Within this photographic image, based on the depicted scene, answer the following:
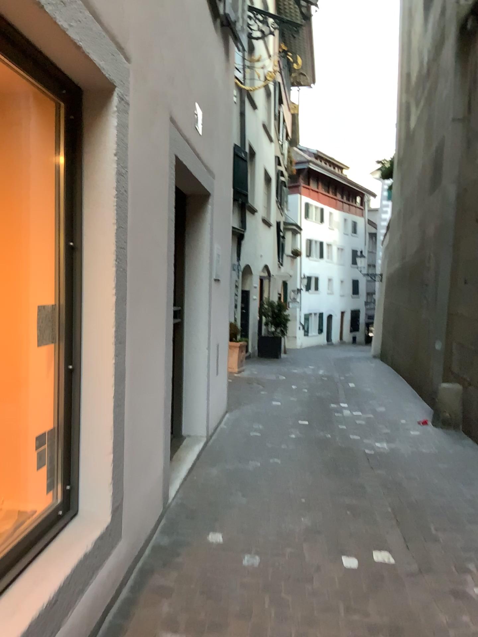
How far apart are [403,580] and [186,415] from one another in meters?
2.39

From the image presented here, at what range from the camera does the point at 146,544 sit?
259 centimetres

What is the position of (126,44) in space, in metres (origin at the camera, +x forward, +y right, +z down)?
(2.18, -0.46, -1.10)

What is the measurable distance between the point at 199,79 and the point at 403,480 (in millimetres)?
3238

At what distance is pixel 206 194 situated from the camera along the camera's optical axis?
4.45m

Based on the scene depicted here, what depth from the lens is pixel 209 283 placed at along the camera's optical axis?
466 cm

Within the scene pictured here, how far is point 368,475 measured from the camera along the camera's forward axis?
387 centimetres

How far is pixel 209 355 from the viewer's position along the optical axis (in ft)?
15.7

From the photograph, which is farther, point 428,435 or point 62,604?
point 428,435

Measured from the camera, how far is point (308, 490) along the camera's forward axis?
353cm

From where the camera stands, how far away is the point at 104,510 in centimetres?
213

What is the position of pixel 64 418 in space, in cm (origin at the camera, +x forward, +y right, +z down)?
(215, -70, 43)

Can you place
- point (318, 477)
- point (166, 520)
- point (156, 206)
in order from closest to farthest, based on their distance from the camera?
point (156, 206) < point (166, 520) < point (318, 477)

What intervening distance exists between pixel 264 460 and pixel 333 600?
1.82m

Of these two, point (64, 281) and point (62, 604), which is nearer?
point (62, 604)

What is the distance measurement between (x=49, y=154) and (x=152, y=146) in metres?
0.58

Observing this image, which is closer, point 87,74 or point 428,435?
point 87,74

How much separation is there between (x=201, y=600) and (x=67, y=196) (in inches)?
68.5

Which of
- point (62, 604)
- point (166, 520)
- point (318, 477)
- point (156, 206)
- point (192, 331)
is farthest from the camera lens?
point (192, 331)

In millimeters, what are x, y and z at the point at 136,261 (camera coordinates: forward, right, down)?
(2363, -451, -224)

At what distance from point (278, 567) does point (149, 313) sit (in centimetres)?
135

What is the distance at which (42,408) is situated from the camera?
83.6 inches

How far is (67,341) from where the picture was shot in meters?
2.12
